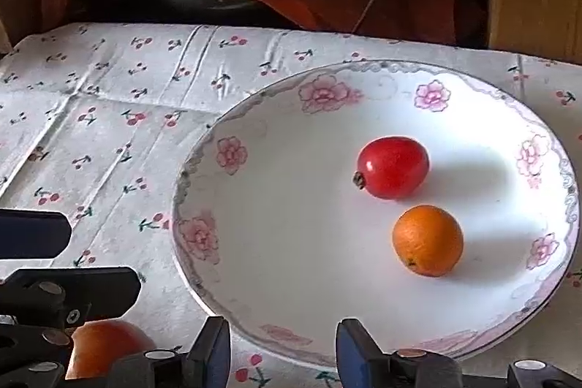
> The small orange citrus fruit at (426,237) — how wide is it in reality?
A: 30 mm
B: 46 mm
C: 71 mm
A
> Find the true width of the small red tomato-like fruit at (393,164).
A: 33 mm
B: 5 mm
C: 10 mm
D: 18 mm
A
